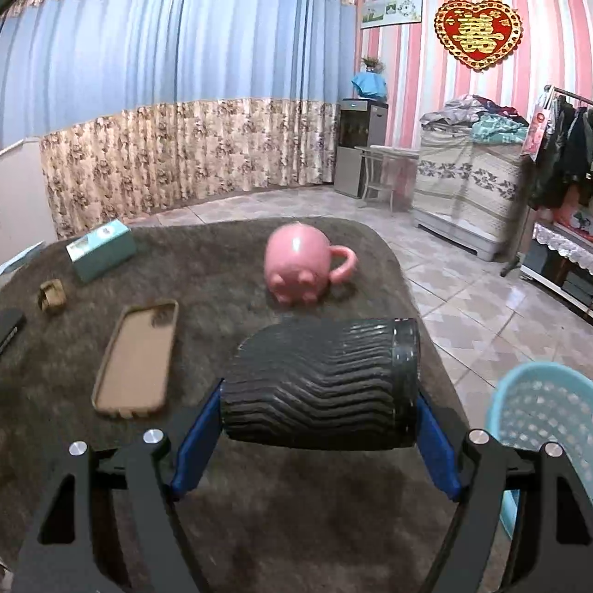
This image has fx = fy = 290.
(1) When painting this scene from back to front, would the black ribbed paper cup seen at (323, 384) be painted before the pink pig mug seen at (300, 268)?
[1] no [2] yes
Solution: [1]
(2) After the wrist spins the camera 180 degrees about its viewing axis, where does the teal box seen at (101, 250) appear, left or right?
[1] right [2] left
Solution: [1]
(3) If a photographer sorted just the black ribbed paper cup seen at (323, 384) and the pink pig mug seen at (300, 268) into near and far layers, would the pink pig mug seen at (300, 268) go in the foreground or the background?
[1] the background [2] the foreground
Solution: [1]
